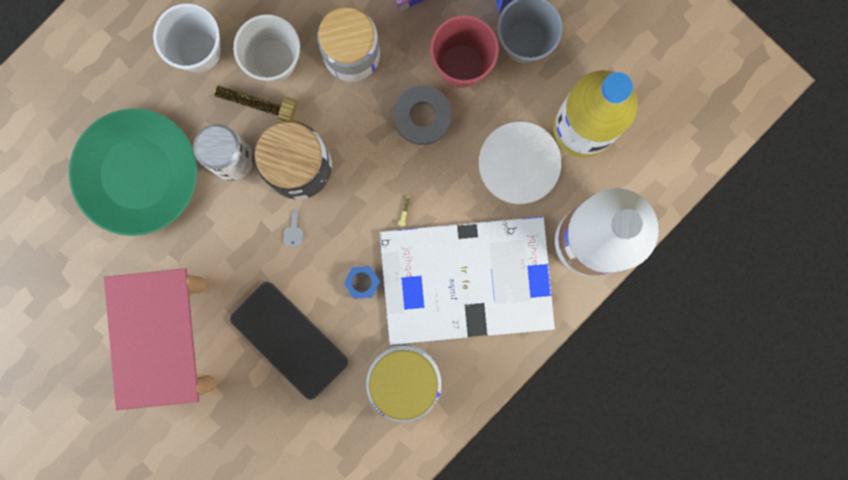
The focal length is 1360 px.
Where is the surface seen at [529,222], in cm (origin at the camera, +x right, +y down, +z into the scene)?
(13.0, -2.2, 167.1)

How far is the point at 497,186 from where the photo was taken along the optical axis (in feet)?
5.515

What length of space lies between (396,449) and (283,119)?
16.82 inches

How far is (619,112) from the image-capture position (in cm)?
146.0

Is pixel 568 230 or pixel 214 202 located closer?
pixel 568 230

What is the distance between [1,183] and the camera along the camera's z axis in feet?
5.530

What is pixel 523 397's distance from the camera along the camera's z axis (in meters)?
2.537

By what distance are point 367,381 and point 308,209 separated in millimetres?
240

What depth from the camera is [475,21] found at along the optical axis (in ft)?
5.238

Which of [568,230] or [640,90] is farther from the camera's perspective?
[640,90]

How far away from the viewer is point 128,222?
5.473ft

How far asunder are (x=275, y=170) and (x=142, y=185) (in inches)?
8.68

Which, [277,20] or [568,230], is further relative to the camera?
[277,20]

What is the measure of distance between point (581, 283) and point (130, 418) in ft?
1.903

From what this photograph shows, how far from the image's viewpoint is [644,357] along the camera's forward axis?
254.1cm

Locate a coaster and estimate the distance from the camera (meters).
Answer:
[519, 162], 1.683 meters

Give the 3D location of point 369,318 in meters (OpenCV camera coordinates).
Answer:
(-0.067, 0.097, 1.676)

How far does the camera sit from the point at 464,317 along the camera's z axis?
1.665 meters

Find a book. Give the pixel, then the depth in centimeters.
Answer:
[466, 280], 166.7 centimeters
